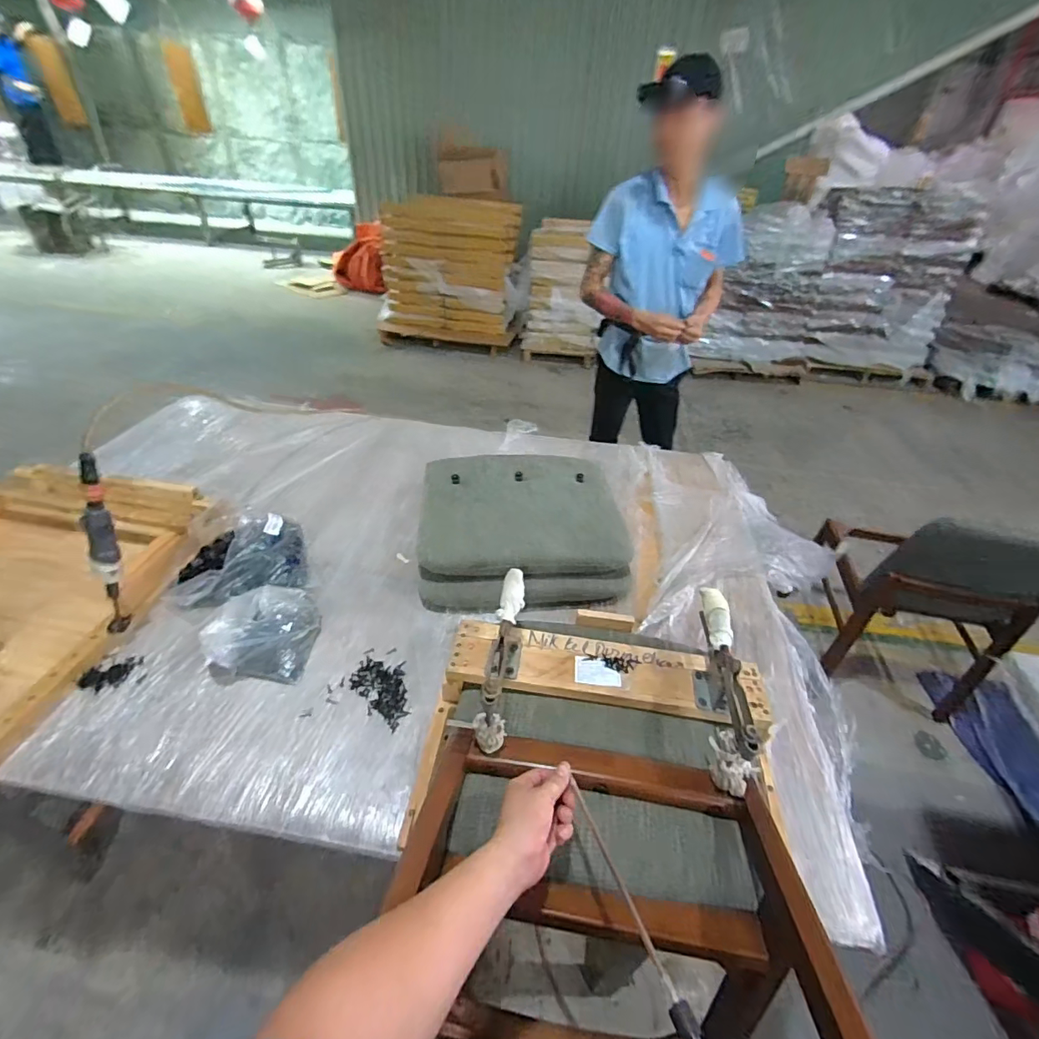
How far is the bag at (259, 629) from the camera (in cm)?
86.5
